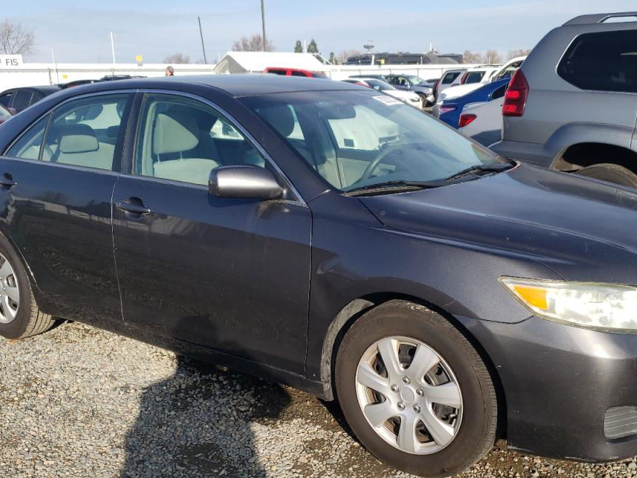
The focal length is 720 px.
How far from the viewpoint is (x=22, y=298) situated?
14.7 ft

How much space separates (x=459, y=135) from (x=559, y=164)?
1936mm

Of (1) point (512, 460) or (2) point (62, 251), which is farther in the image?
(2) point (62, 251)

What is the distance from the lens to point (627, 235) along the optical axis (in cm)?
288

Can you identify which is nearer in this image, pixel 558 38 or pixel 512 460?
pixel 512 460

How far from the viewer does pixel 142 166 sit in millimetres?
3797

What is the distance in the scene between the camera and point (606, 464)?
9.86 ft

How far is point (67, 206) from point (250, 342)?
4.65 ft

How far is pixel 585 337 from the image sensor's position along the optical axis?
251 cm

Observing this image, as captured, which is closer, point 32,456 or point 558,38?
point 32,456

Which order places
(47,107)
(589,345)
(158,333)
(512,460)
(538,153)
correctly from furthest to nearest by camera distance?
1. (538,153)
2. (47,107)
3. (158,333)
4. (512,460)
5. (589,345)

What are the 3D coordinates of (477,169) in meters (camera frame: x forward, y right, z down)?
(3.84, 0.85, -0.37)

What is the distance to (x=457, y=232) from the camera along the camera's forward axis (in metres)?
2.84

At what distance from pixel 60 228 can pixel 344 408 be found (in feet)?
6.55

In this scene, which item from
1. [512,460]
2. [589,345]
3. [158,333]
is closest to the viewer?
[589,345]

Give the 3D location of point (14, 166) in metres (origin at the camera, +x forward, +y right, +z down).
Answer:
(4.42, -1.83, -0.43)

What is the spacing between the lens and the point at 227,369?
4.09m

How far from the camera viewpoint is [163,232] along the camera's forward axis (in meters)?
3.57

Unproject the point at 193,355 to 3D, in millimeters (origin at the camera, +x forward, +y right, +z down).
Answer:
(3661, -635, 593)

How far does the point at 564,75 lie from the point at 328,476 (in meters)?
4.32

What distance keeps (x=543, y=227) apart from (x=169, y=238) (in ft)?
5.84

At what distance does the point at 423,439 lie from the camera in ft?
9.54

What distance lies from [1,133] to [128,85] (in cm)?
115
